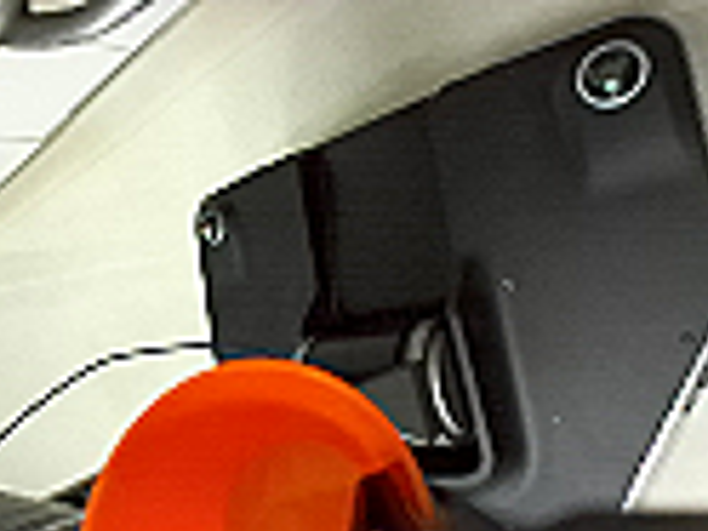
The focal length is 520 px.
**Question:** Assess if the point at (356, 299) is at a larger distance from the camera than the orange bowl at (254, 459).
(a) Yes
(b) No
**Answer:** (a) Yes

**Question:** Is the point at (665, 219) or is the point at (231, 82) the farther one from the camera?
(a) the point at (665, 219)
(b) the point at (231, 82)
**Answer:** (b) the point at (231, 82)

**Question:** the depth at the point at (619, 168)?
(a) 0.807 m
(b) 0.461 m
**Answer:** (b) 0.461 m

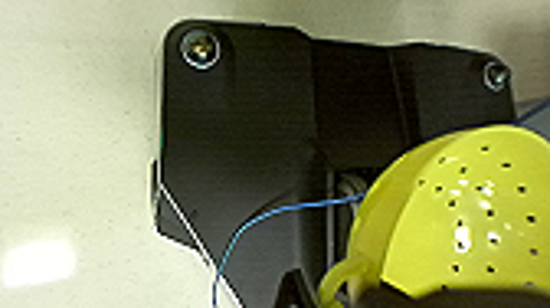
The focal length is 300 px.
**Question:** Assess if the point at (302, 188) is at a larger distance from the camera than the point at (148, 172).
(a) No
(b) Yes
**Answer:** (a) No

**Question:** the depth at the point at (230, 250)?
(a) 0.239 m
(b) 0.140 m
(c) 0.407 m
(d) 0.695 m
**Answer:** (c) 0.407 m

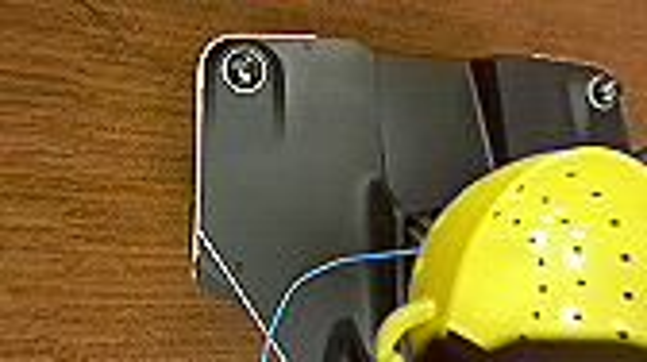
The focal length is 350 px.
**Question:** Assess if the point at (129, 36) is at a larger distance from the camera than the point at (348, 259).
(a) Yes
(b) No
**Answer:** (a) Yes

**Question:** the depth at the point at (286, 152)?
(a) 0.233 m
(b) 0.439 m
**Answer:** (b) 0.439 m

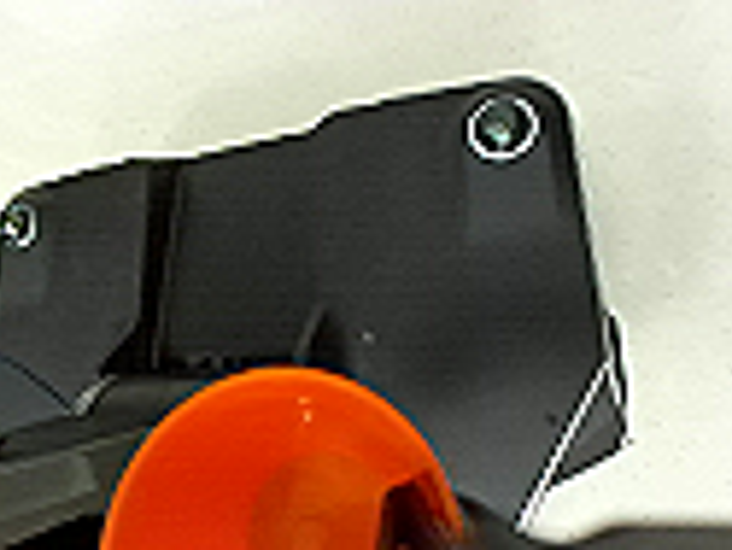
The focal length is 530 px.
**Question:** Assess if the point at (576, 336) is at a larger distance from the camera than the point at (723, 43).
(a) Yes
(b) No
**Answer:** (b) No

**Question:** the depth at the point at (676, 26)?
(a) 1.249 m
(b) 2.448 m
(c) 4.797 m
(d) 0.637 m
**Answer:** (d) 0.637 m

